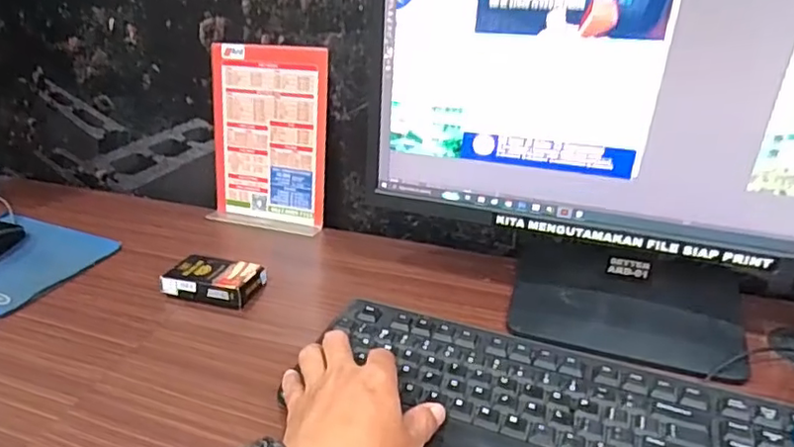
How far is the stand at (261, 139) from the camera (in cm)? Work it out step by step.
Edges: (271, 44), (264, 228)
Actual span ≈ 22.3 cm
Apparent span = sqrt((271 - 264)^2 + (228 - 44)^2) = 184 px
Focal length ≈ 600 px
Depth = focal length * actual span / apparent span = 600 * 22.3 / 184 = 72.7 cm
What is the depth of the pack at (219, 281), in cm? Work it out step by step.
Edges: (163, 272), (262, 288)
Actual span ≈ 10.2 cm
Apparent span = sqrt((262 - 163)^2 + (288 - 272)^2) = 100 px
Depth = focal length * actual span / apparent span = 600 * 10.2 / 100 = 61.2 cm
